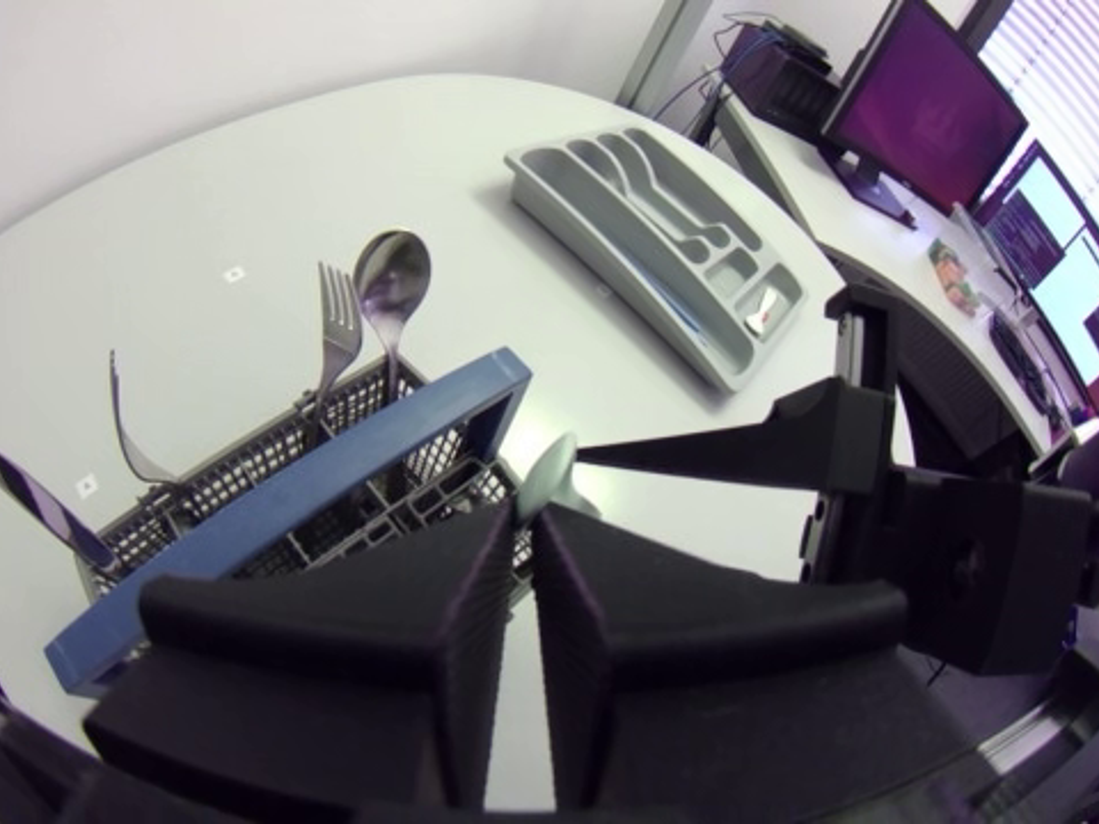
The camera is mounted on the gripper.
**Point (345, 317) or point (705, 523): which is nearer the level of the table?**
Point (705, 523)

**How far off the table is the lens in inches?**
14.4 inches

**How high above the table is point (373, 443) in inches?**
8.6 inches

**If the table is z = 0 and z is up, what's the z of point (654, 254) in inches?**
1.1 inches

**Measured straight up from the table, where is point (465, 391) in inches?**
8.4 inches

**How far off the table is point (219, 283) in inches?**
0.0 inches

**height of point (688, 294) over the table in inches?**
0.9 inches

